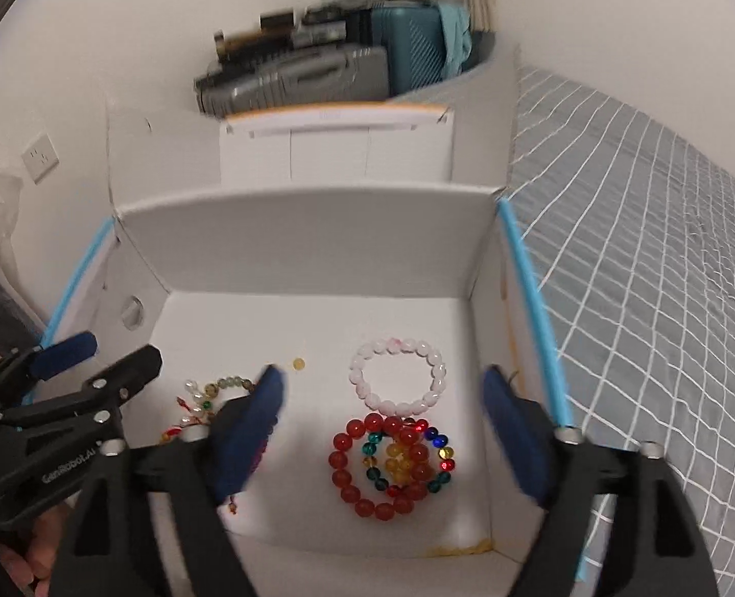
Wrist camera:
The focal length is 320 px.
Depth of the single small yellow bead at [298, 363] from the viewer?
25.2 centimeters.
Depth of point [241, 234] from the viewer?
23.8 centimeters.
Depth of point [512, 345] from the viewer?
16.5 centimeters.
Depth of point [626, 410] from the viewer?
19.6 centimeters.
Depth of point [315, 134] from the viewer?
39.2 centimeters.
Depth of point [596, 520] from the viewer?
14.7 centimeters.
